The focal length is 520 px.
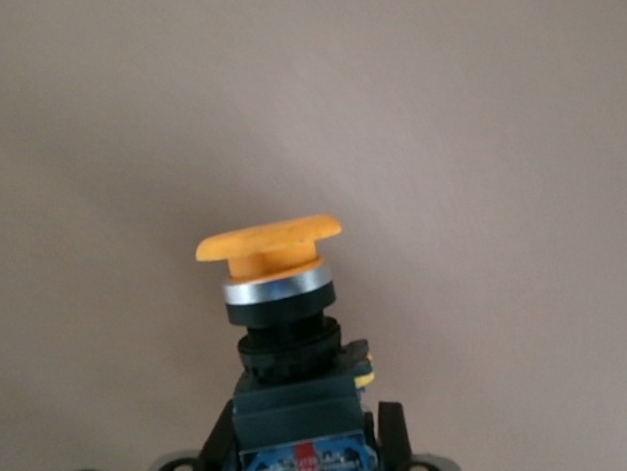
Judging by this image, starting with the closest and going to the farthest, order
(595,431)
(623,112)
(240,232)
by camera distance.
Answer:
(240,232) → (623,112) → (595,431)

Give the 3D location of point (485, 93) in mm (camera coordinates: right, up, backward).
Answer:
(106, 87, -312)

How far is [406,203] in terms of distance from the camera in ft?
1.053

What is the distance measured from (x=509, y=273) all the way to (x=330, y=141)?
14.2 centimetres

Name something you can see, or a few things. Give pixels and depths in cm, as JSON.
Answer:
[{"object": "button", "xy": [272, 251], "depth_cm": 13.5}]

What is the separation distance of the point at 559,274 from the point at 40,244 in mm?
326

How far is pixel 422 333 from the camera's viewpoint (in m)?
0.331

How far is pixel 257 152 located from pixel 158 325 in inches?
4.91

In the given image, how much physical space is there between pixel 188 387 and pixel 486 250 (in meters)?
0.210

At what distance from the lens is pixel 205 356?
1.096 feet

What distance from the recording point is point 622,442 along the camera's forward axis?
1.112 ft

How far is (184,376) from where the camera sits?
1.102 ft

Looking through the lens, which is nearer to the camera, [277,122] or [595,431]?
[277,122]

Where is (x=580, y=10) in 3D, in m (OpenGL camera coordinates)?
(0.163, 0.138, -0.305)

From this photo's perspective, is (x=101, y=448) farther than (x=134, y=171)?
Yes

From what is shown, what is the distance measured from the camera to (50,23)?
1.020 ft

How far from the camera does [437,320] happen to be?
32.9cm

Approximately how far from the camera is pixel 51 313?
332 millimetres
